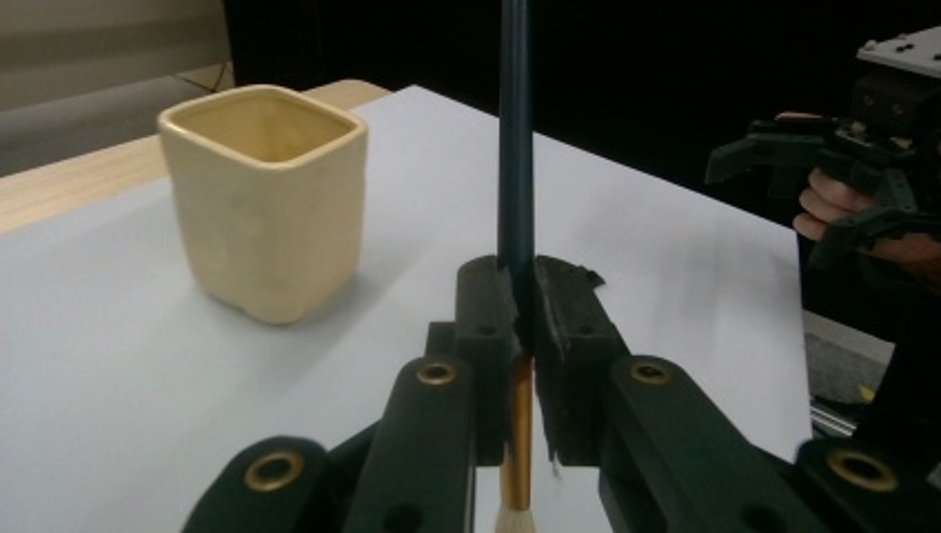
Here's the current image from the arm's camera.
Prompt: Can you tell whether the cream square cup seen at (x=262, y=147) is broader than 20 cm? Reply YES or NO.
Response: NO

